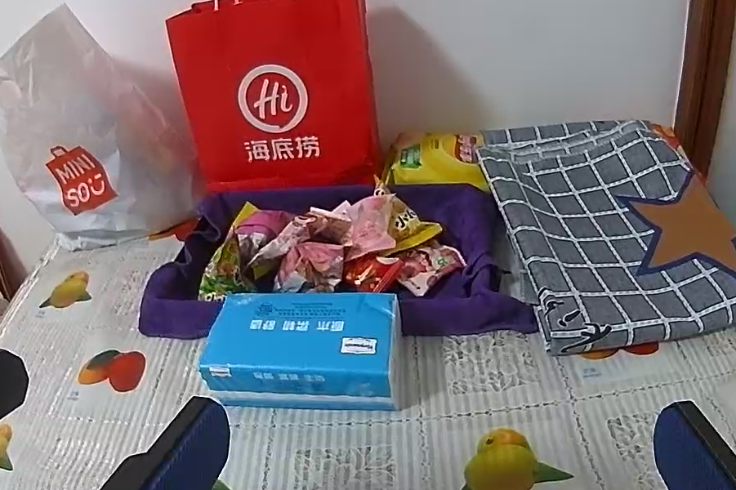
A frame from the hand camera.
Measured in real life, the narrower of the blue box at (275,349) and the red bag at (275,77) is the blue box.
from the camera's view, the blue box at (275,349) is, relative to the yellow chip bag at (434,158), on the left.
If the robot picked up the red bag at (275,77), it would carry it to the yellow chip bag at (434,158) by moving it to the right in the frame.
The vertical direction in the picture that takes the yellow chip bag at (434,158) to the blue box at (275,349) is down.
